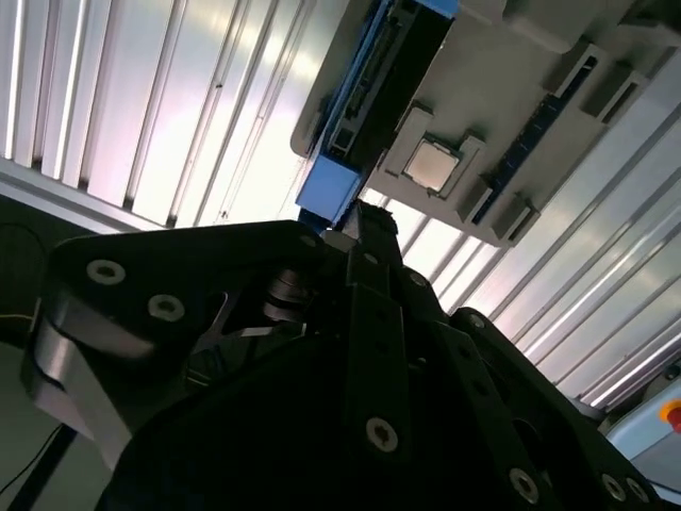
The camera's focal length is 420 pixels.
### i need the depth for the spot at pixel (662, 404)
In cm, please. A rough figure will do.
42 cm

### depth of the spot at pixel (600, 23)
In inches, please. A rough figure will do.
11 in

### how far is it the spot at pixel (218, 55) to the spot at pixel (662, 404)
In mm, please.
522 mm

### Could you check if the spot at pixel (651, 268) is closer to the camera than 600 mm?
yes

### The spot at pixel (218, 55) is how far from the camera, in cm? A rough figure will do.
31 cm

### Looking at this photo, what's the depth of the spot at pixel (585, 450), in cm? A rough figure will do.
9 cm

